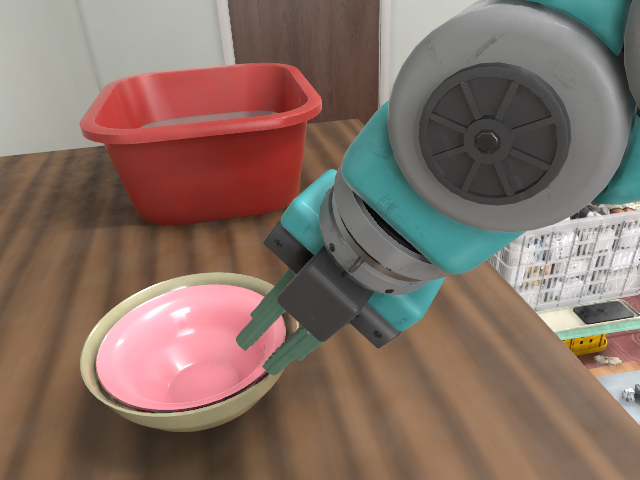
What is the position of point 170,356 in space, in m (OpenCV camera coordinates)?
(-0.134, 0.104, 0.457)

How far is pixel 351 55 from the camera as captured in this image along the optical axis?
2.79 meters

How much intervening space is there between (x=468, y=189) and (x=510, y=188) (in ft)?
0.04

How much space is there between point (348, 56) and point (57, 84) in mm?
1483

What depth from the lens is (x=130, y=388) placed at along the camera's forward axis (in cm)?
38.6

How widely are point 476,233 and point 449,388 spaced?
0.970 ft

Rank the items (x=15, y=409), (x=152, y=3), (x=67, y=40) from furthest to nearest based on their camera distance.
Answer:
(x=152, y=3)
(x=67, y=40)
(x=15, y=409)

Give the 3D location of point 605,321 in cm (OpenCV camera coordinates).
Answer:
(73.2, 20.9, 131.1)

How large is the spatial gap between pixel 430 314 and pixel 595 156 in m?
0.40

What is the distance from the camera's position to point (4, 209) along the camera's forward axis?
0.79 meters

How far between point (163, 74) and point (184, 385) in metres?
0.64

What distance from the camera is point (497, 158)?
0.15 m

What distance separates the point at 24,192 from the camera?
847mm

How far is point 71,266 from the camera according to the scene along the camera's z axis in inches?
25.13

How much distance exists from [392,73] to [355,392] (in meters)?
2.69

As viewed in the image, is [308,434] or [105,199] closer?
[308,434]

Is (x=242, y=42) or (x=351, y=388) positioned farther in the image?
(x=242, y=42)

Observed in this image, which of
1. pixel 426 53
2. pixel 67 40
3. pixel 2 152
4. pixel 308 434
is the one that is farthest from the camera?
pixel 67 40

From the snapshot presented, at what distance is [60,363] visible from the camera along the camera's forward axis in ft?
1.60

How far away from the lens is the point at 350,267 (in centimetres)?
21.4

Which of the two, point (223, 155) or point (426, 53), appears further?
point (223, 155)

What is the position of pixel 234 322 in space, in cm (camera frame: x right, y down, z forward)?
(-7.8, 7.5, 46.7)

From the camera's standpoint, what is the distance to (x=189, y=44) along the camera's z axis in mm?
2602
